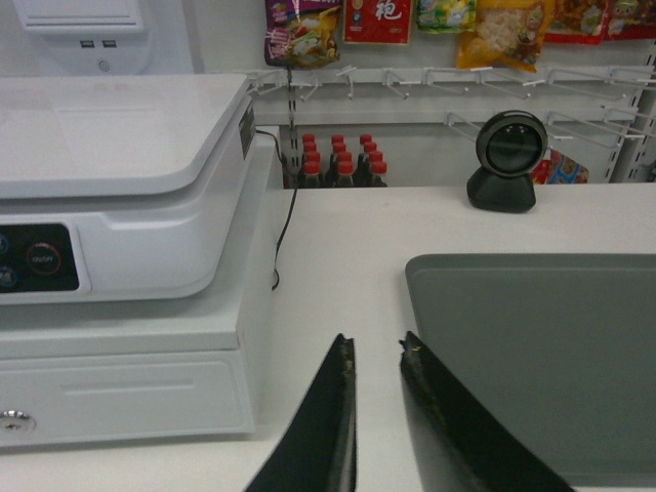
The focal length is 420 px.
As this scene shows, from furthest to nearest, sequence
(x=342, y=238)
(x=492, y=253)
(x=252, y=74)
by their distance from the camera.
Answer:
(x=252, y=74)
(x=342, y=238)
(x=492, y=253)

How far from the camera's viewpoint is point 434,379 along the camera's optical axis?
8.0 cm

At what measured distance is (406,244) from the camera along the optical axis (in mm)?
539

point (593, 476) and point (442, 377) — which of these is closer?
point (442, 377)

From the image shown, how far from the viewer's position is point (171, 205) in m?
0.216

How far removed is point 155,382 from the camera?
0.257 meters

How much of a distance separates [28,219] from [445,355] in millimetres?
316

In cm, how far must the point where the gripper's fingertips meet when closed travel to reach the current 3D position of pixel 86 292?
18.8

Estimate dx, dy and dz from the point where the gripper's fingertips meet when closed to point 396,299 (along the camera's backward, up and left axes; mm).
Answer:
(-339, -25, -55)

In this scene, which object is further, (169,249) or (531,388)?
(531,388)

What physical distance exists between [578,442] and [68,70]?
658mm

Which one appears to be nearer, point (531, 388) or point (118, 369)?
point (118, 369)

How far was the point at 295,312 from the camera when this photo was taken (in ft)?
1.392

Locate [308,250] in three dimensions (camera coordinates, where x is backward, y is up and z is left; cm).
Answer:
(-52.7, 0.5, 3.5)

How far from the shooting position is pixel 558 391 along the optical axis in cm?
33.3

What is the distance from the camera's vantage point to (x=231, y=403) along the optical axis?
0.272 meters

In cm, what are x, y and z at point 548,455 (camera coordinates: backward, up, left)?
(-28.5, -14.0, -14.8)

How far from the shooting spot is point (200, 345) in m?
0.242

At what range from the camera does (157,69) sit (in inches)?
20.37

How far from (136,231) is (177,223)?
0.068 ft

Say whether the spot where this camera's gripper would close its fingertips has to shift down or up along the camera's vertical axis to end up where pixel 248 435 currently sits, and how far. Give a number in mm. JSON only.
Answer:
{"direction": "down", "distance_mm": 110}

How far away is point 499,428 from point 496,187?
0.588m

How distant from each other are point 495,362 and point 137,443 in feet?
0.957

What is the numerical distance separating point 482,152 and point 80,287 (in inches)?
21.28

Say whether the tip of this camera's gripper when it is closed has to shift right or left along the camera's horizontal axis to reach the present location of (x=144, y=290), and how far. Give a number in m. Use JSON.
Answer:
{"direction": "left", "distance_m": 0.114}

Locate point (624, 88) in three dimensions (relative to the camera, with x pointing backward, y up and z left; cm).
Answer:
(-107.5, 43.5, -75.7)

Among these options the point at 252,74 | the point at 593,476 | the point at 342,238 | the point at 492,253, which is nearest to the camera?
the point at 593,476
